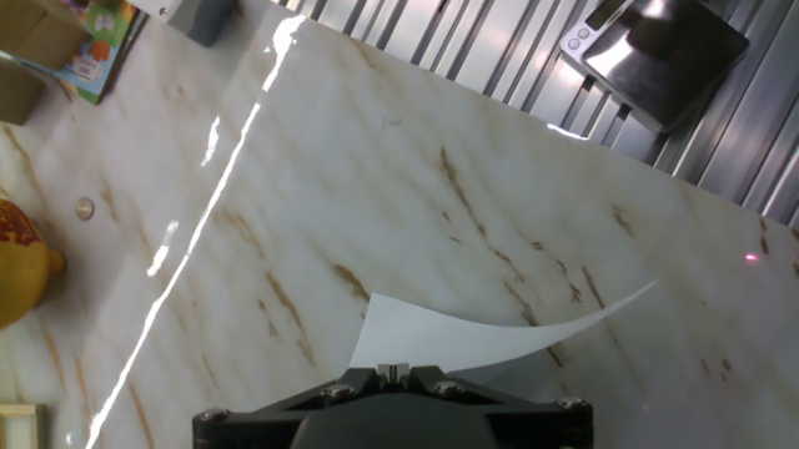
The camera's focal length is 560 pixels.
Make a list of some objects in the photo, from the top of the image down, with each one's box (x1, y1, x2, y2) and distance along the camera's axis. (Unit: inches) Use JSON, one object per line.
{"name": "black digital scale", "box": [561, 0, 749, 131], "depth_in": 19.6}
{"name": "cardboard box", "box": [0, 0, 90, 71], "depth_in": 23.1}
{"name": "colorful book", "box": [30, 1, 145, 104], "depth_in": 24.8}
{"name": "cardboard box", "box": [0, 59, 45, 125], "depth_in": 24.9}
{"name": "yellow round object", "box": [0, 200, 65, 329], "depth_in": 22.3}
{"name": "wooden frame", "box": [0, 404, 45, 449], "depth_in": 24.2}

